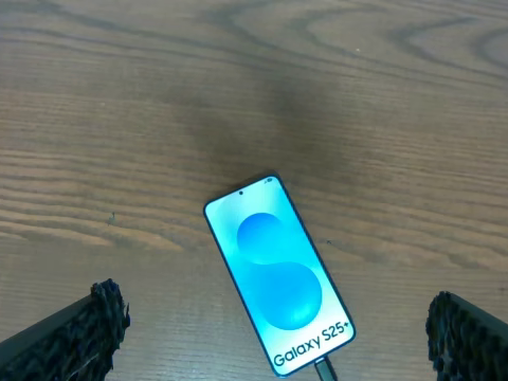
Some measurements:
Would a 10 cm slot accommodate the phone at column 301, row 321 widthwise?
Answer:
yes
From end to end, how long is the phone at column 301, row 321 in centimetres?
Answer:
Probably 15.5 cm.
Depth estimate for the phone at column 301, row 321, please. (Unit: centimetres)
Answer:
Estimated at 28.2 cm.
